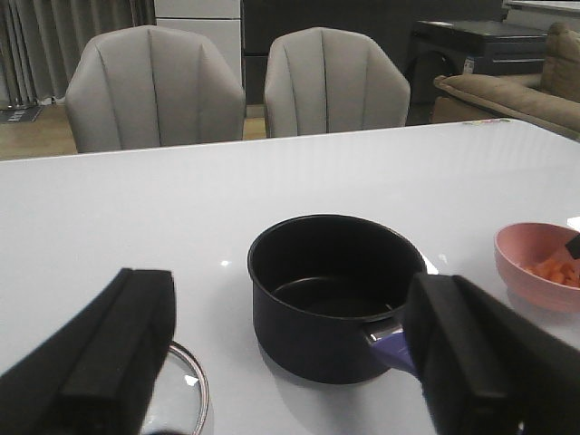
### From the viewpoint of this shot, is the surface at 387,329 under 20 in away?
yes

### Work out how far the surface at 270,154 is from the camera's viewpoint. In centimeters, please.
I'd estimate 88.4 cm.

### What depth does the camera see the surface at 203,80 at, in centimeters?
130.7 cm from the camera.

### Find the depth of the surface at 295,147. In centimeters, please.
It's about 92.3 cm away.

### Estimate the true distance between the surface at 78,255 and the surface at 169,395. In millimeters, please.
approx 263 mm

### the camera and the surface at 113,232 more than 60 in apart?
no

